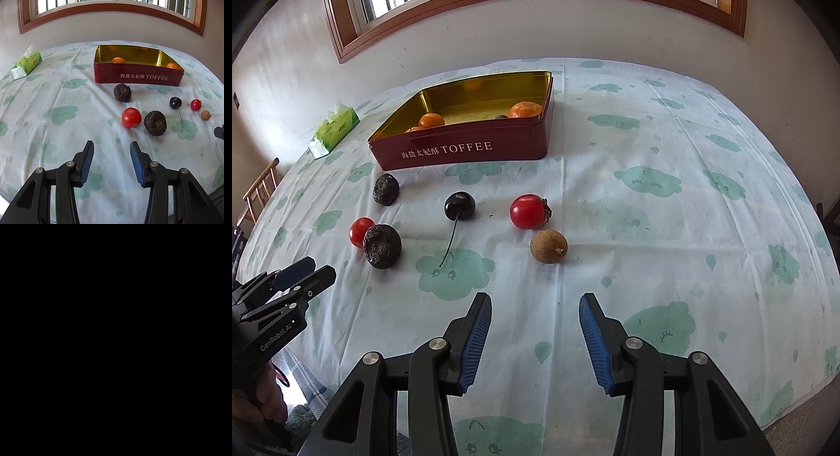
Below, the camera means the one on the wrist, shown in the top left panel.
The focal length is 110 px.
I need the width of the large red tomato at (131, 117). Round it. around 3 cm
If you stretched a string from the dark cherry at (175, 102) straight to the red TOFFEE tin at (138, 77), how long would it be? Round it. around 10 cm
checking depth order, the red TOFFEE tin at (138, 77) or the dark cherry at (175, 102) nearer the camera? the dark cherry
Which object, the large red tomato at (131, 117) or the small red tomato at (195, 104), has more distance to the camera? the small red tomato
